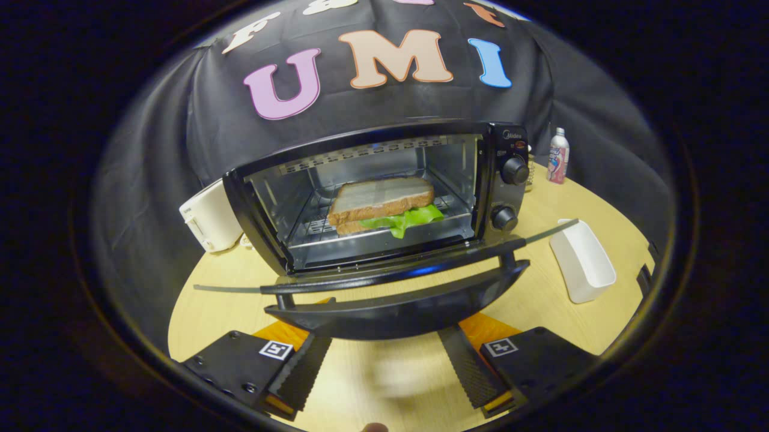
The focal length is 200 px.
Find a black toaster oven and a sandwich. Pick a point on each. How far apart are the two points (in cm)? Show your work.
Black toaster oven: pixel (468, 155), depth ≈ 20.6 cm
Sandwich: pixel (388, 203), depth ≈ 20.3 cm
Offset across the image ≈ 11.7 cm
Depth offset = 20.6 − 20.3 = 0.3 cm
Total distance = √(offset across the image² + depth offset²) = √(11.7² + 0.3²) = 11.7 cm
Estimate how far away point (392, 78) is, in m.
0.460
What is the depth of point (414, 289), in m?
0.228
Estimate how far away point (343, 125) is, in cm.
54.9
